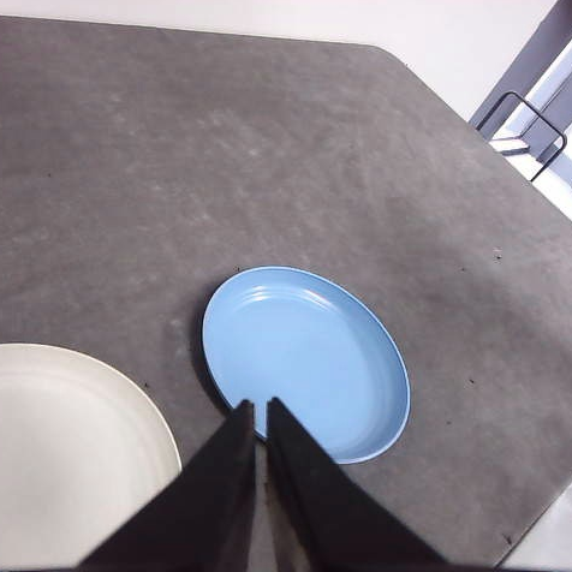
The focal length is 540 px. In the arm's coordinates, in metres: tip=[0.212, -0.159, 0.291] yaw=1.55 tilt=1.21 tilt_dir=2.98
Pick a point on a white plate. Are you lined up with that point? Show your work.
White plate: at (16, 452)
Where the gripper would land if it went straight down: below the image
Offset right in the image ≈ -0.077 m
Offset up in the image ≈ 0.117 m
Image right, in the arm's axes = (cos(yaw), sin(yaw)) = (cos(1.55), sin(1.55)) = (0.021, 1.000)
Image up, in the arm's axes = (-sin(yaw), cos(yaw)) = (-1.000, 0.021)
Move = offset right × image right + offset up × image up = -0.077 × (0.021, 1.000) + 0.117 × (-1.000, 0.021) = (-0.119, -0.075) m
New position = tip + move = (0.212, -0.159) + (-0.119, -0.075) = (0.093, -0.234) m
Distance to move = √((-0.119)² + (-0.075)²) = 0.141 m
Lined up (within 0.02 m)? 0.141 ≥ 0.02, so no
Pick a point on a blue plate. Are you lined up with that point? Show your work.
Blue plate: at (285, 334)
Where the gripper would land if it went straight down: below the image
Offset right in the image ≈ 0.112 m
Offset up in the image ≈ 0.271 m
Image right, in the arm's axes = (cos(yaw), sin(yaw)) = (cos(1.55), sin(1.55)) = (0.021, 1.000)
Image up, in the arm's axes = (-sin(yaw), cos(yaw)) = (-1.000, 0.021)
Move = offset right × image right + offset up × image up = 0.112 × (0.021, 1.000) + 0.271 × (-1.000, 0.021) = (-0.269, 0.118) m
New position = tip + move = (0.212, -0.159) + (-0.269, 0.118) = (-0.057, -0.041) m
Distance to move = √((-0.269)² + 0.118²) = 0.294 m
Lined up (within 0.02 m)? 0.294 ≥ 0.02, so no
